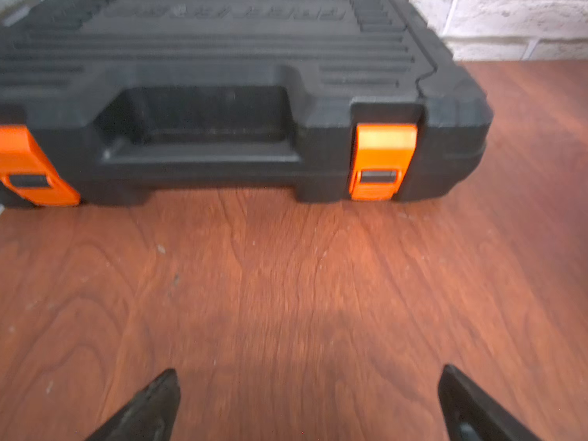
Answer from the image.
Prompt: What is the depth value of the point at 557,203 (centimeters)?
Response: 20.1

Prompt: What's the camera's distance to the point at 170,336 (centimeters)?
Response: 15.1

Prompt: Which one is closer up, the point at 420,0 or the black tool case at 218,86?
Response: black tool case at 218,86

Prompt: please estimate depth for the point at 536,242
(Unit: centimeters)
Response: 17.9

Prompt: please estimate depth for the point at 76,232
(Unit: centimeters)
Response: 19.9

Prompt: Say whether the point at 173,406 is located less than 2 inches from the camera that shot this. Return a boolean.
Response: false

